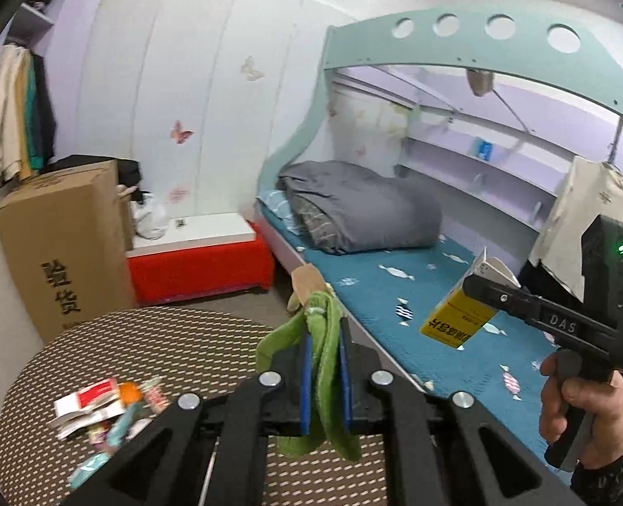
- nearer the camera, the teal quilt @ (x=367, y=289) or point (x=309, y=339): point (x=309, y=339)
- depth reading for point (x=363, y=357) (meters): 0.1
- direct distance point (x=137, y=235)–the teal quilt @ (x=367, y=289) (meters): 1.1
